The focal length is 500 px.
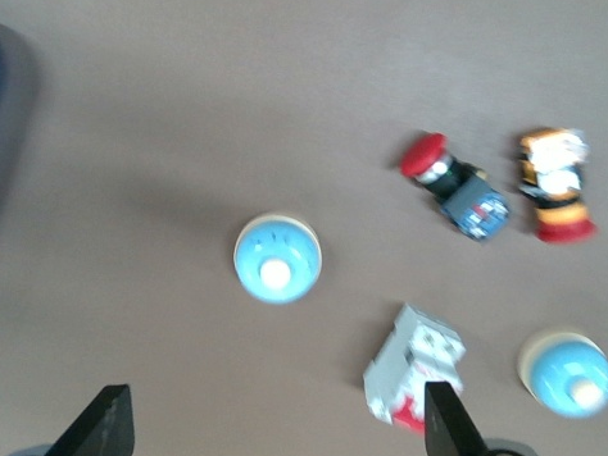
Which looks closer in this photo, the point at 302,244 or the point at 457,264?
the point at 302,244

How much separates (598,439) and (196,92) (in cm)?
43.2

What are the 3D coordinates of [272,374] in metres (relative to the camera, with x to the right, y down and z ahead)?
(-0.025, 0.118, 0.404)

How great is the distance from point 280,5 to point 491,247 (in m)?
0.234

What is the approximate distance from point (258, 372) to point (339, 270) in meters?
0.107

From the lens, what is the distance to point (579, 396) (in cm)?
36.1

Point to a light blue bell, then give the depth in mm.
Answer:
(277, 259), 331 mm

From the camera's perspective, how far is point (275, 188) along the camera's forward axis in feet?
1.191

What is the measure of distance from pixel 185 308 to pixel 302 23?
22.8cm

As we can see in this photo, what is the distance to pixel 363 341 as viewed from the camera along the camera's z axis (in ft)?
1.297

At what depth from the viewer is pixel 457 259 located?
37.8cm

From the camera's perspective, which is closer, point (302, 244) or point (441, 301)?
point (302, 244)

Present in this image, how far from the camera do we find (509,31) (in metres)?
0.333

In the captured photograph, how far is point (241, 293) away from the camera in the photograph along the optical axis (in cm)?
38.5

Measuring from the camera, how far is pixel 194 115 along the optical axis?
0.349 metres

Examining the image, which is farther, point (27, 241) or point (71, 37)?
point (27, 241)

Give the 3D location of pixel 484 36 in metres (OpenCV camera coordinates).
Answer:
(0.124, -0.132, 0.334)

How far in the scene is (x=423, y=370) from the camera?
0.336 metres
